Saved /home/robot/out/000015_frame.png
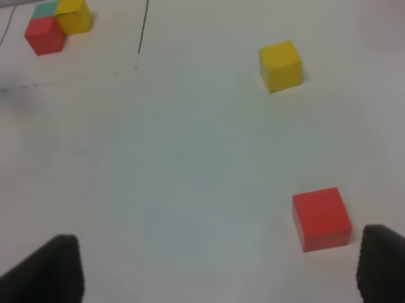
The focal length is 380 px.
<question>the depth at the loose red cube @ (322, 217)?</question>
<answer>It's roughly 12.2 inches from the lens.</answer>
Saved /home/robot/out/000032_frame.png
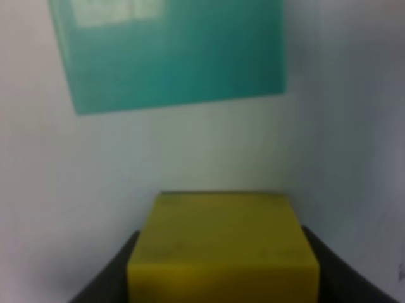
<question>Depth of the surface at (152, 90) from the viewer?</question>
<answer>The depth is 4.8 inches.</answer>
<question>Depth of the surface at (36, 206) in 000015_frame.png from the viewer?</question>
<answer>It's roughly 15.6 inches from the lens.</answer>
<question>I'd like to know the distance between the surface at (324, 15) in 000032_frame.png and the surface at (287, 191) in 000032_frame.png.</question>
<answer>My estimate is 2.3 inches.</answer>
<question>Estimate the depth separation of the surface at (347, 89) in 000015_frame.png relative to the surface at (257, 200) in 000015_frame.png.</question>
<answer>Something like 2.4 inches.</answer>
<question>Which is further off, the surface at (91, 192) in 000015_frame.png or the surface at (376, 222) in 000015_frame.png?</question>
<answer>The surface at (91, 192) in 000015_frame.png is the more distant one.</answer>
